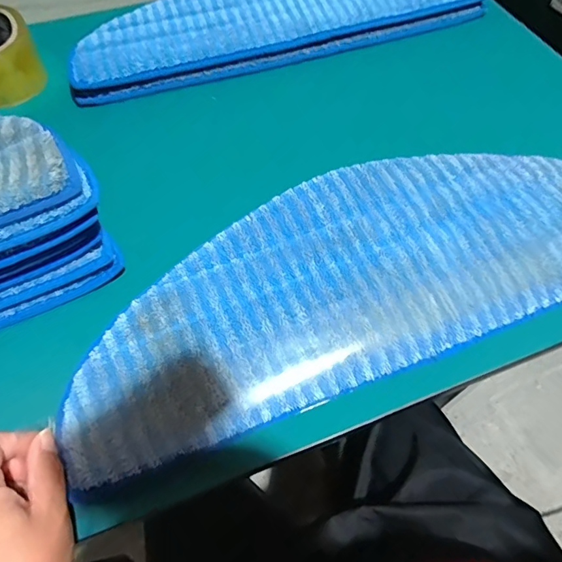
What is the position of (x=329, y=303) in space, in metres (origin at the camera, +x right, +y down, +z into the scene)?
(0.034, 0.016, 0.324)

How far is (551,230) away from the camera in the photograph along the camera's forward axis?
36.7cm

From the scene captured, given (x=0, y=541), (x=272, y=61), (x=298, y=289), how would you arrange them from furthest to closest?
(x=272, y=61) > (x=298, y=289) > (x=0, y=541)

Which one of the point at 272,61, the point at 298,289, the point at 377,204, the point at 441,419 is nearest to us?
the point at 298,289

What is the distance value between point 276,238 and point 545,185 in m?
0.232

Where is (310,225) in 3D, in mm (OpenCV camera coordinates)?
(22, -42, 348)

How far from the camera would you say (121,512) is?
0.948 feet

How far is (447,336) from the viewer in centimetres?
32.8

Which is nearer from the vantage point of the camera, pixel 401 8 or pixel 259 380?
pixel 259 380

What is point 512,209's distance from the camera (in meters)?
0.372

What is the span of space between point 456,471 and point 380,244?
307 millimetres

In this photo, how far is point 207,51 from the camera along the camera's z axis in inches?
19.90

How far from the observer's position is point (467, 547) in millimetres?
430

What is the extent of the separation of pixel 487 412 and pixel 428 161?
0.878 meters

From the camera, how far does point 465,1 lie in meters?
0.592

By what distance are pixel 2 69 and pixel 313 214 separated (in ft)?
1.232

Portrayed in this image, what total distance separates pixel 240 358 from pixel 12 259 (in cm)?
17.4

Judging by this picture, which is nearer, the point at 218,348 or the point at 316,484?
the point at 218,348

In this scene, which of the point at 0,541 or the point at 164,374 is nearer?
the point at 0,541

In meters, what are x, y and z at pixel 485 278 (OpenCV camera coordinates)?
(0.151, -0.001, 0.343)

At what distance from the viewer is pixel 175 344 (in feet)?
0.999

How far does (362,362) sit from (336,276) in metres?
0.063

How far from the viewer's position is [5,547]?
22.2cm
